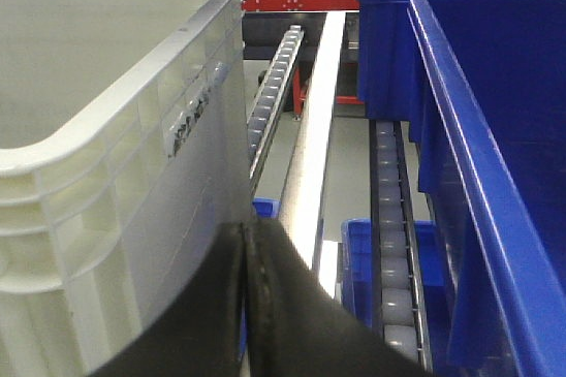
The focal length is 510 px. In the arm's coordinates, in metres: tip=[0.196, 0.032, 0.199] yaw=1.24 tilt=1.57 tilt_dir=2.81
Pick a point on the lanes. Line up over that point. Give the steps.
Lanes: at (392, 229)
Spot straight below the gripper: (248, 365)
Error right in the image ≈ 0.137 m
Error up in the image ≈ 0.303 m
Image right, in the arm's axes = (cos(yaw), sin(yaw)) = (cos(1.24), sin(1.24)) = (0.325, 0.946)
Image up, in the arm's axes = (-sin(yaw), cos(yaw)) = (-0.946, 0.325)
Move = error right * image right + error up * image up = 0.137 * (0.325, 0.946) + 0.303 * (-0.946, 0.325) = (-0.242, 0.228) m
New position = tip + move = (0.196, 0.032) + (-0.242, 0.228) = (-0.046, 0.260) m
Length of the move = sqrt((-0.242)^2 + 0.228^2) = 0.332 m
Lined up already (within 0.02 m)? 0.332 >= 0.02, so no
